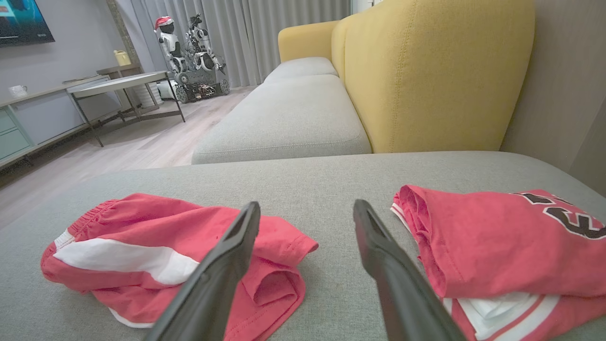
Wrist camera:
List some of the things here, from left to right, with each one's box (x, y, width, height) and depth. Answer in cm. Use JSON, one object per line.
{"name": "folded red jersey", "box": [41, 194, 277, 146], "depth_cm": 24.1}
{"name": "grey curtain", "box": [137, 0, 213, 87], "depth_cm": 333.2}
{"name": "humanoid robot", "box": [154, 14, 76, 89], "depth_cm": 319.4}
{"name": "red santa hat", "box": [155, 16, 19, 14], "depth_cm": 308.9}
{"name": "yellow and grey sofa", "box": [193, 0, 342, 164], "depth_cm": 54.0}
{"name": "folded red jersey", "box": [392, 186, 214, 155], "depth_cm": 20.4}

